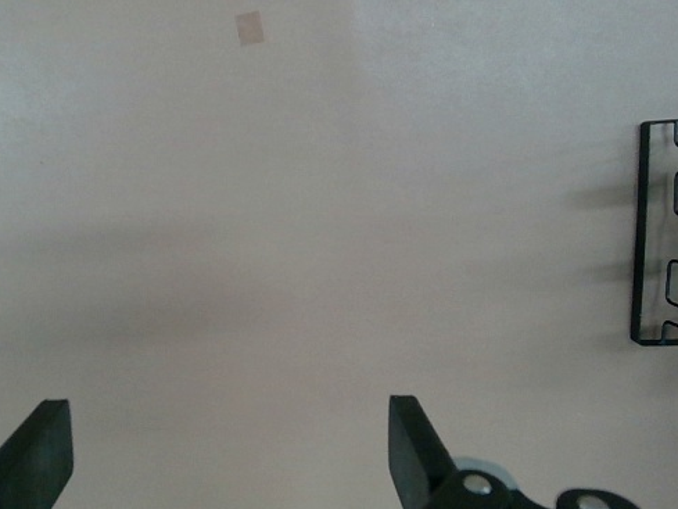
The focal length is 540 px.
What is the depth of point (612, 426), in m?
0.562
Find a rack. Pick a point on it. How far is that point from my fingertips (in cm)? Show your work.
Where the fingertips would meet: at (232, 407), depth: about 16.4 cm
Rack: at (670, 240), depth: about 53.2 cm
Ahead = object depth - fingertip depth = 53.2 - 16.4 = 36.8 cm
Right of the fingertips: about 41.4 cm
Down from the fingertips: about -2.6 cm
Straight-line distance = sqrt(ahead^2 + right^2 + down^2) = sqrt(36.8^2 + 41.4^2 + (-2.6)^2) = 55.5 cm
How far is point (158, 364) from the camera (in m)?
0.576
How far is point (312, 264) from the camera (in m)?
0.552
